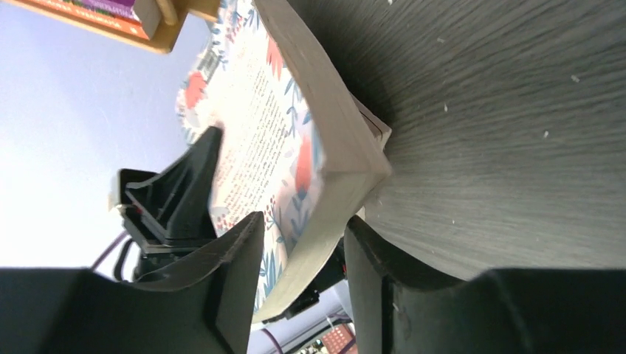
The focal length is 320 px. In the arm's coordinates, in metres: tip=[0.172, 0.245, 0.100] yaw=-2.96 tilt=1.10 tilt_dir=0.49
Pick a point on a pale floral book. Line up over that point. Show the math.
Pale floral book: pixel (303, 166)
Where the gripper would land: (302, 219)
Error right in the image ≈ -0.014 m
Error up in the image ≈ 0.023 m
Image right, in the arm's axes = (cos(yaw), sin(yaw)) = (cos(-2.96), sin(-2.96)) = (-0.984, -0.181)
Image up, in the arm's axes = (-sin(yaw), cos(yaw)) = (0.181, -0.984)
Move = error right × image right + error up × image up = -0.014 × (-0.984, -0.181) + 0.023 × (0.181, -0.984) = (0.018, -0.020) m
New position = tip + move = (0.172, 0.245) + (0.018, -0.020) = (0.190, 0.225) m
Length of the move = √(0.018² + (-0.020)²) = 0.027 m
Lined up already (within 0.02 m)? 0.027 ≥ 0.02, so no
